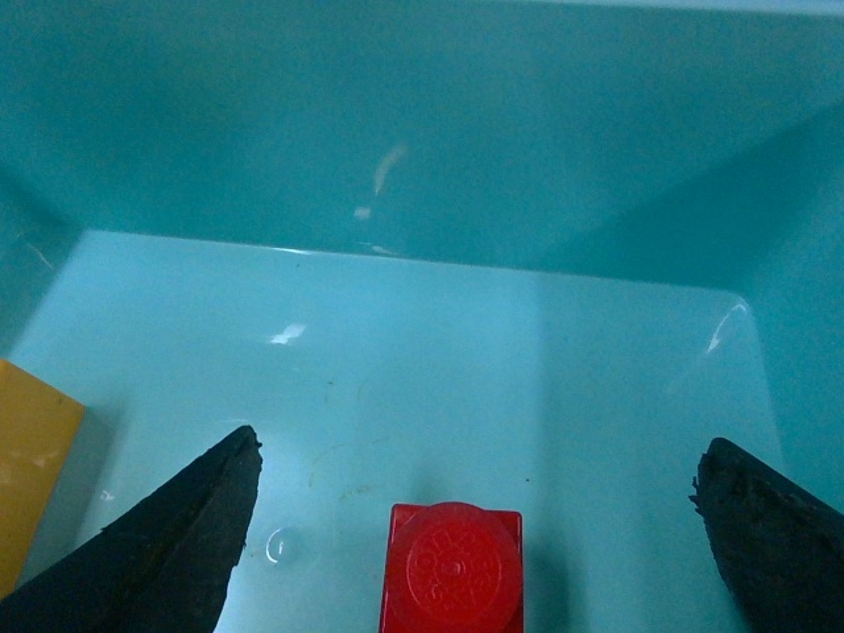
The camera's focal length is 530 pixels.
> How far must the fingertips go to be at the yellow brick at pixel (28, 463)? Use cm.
13.6cm
